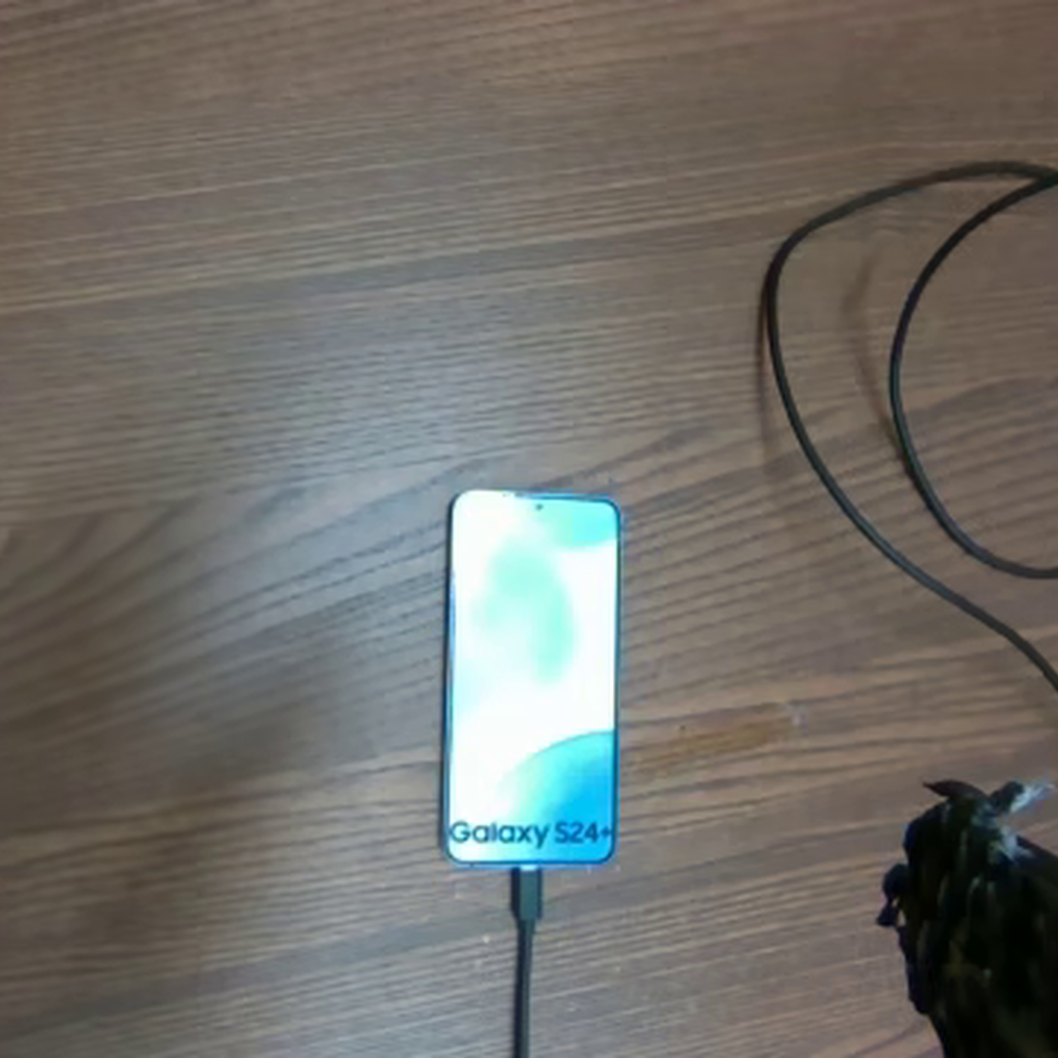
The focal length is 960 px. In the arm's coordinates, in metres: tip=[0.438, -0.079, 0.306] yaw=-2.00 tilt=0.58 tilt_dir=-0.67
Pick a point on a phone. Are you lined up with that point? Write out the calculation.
Phone: at (533, 674)
Going straight down, the gripper lands at: (266, 685)
Gap right in the image ≈ 0.113 m
Gap up in the image ≈ 0.006 m
Image right, in the arm's axes = (cos(yaw), sin(yaw)) = (cos(-2.00), sin(-2.00)) = (-0.416, -0.909)
Image up, in the arm's axes = (-sin(yaw), cos(yaw)) = (0.909, -0.416)
Move = gap right · image right + gap up · image up = 0.113 · (-0.416, -0.909) + 0.006 · (0.909, -0.416) = (-0.042, -0.105) m
Target = tip + move = (0.438, -0.079) + (-0.042, -0.105) = (0.396, -0.184) m
Distance to move = √((-0.042)² + (-0.105)²) = 0.113 m
Lined up (within 0.02 m)? 0.113 ≥ 0.02, so no
